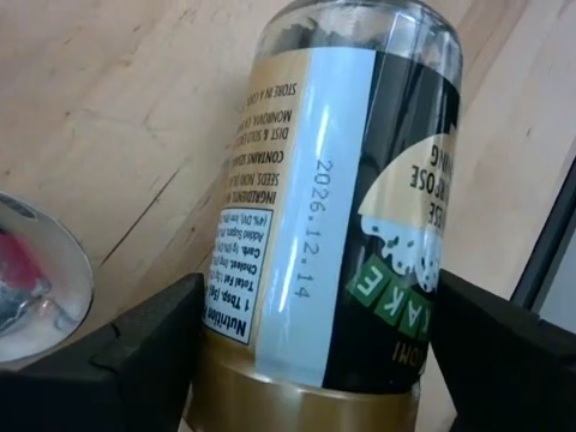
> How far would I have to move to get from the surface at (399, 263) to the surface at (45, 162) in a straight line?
about 9.6 cm
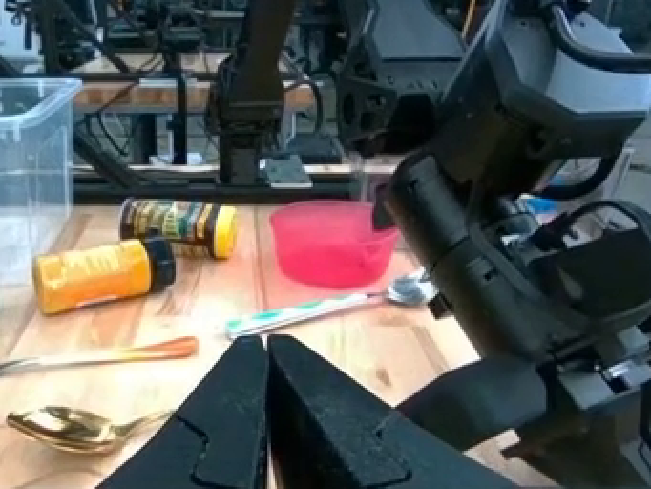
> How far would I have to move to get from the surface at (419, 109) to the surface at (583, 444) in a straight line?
about 17.4 cm
